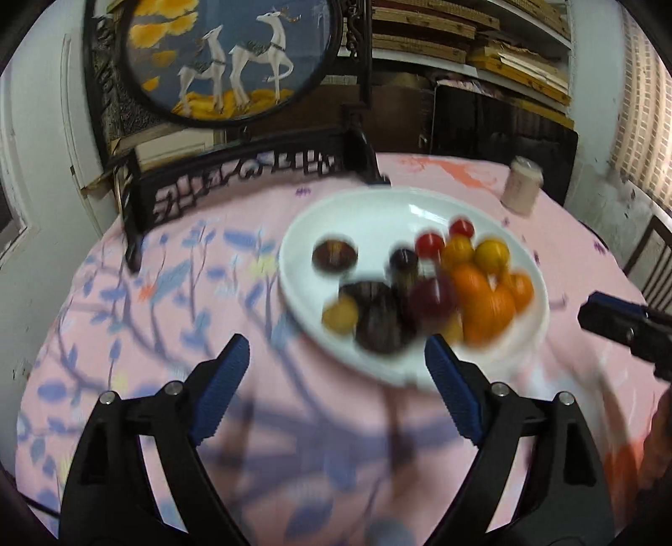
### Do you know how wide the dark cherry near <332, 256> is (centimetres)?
4.0

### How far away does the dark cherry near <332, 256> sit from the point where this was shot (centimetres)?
22.3

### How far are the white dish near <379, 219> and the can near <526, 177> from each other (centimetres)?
27.3

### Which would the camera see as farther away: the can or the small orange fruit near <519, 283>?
can

